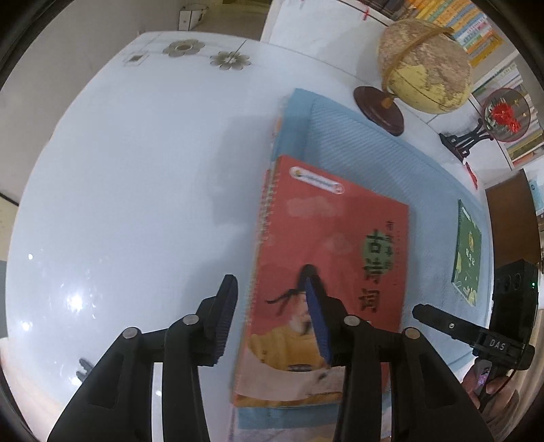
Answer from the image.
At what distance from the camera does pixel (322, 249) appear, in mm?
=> About 169 mm.
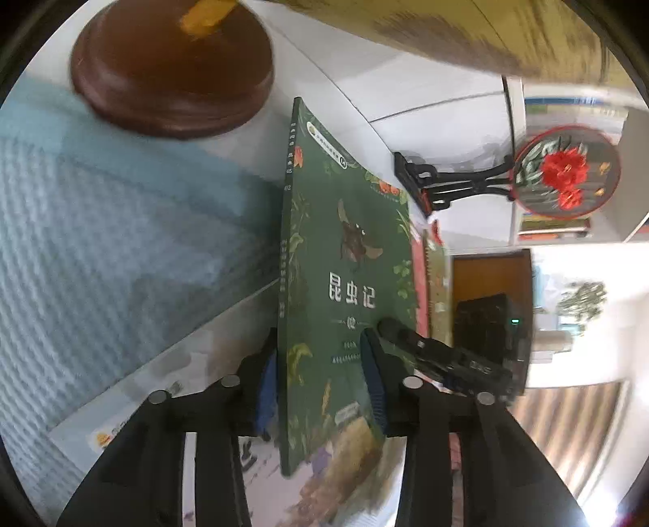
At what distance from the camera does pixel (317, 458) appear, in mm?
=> About 146 mm.
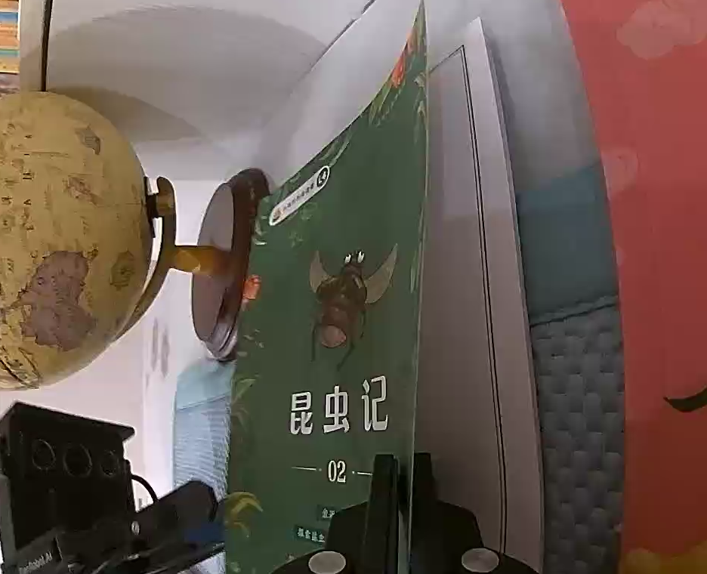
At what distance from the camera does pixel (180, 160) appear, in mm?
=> About 371 mm.
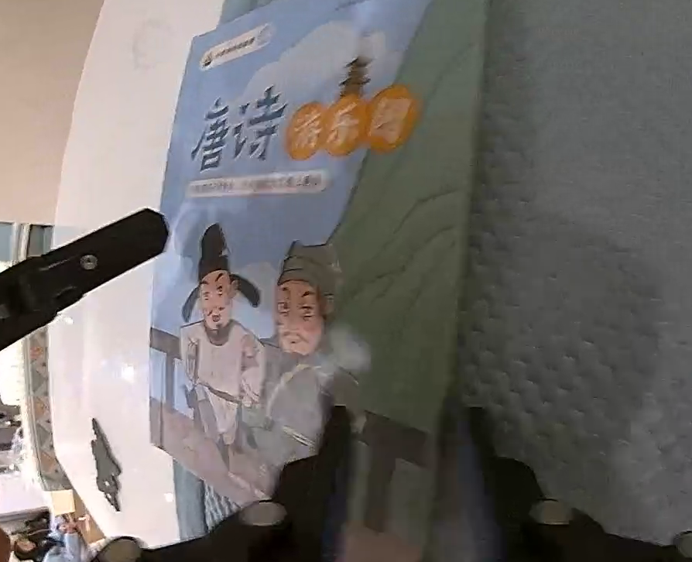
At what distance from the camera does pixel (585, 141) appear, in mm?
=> About 101 mm.
